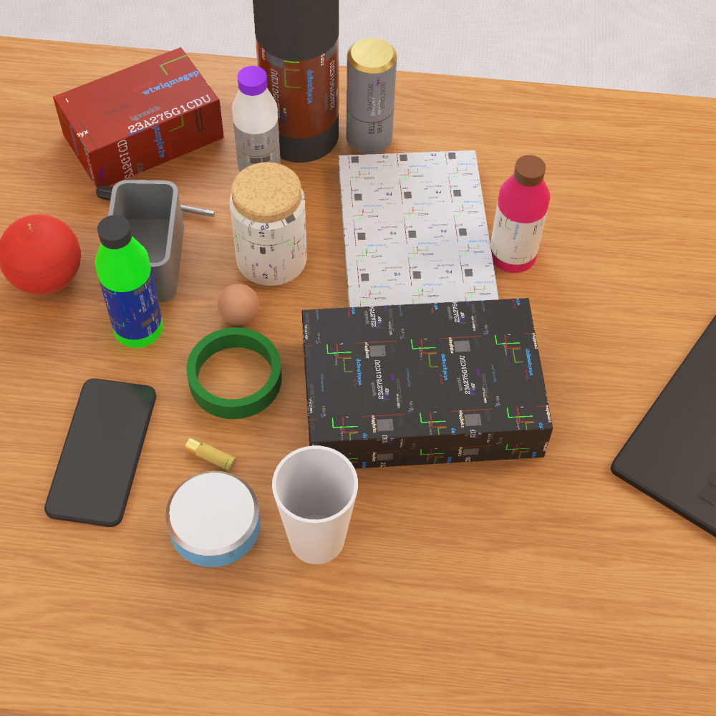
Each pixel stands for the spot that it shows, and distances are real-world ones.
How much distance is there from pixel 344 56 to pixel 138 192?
1.49 m

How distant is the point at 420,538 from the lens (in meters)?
1.11

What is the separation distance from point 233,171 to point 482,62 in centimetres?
144.0

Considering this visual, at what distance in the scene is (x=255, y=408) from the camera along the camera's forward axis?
117.5 centimetres

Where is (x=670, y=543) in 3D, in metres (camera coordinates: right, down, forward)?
(0.291, 0.173, 1.116)

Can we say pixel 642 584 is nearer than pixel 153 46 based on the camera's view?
Yes

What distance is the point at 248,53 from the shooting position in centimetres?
266.4

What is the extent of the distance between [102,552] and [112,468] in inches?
3.26

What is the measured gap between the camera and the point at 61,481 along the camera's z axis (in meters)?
1.13

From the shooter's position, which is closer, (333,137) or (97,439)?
(97,439)

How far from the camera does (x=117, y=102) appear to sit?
132.4 cm

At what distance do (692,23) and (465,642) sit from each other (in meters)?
2.07

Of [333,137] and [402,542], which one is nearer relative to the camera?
[402,542]

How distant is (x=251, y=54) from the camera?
2662 millimetres

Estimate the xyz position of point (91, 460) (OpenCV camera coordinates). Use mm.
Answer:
(-255, 98, 1145)

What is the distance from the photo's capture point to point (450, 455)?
1144 mm

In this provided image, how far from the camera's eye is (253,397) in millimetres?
1167
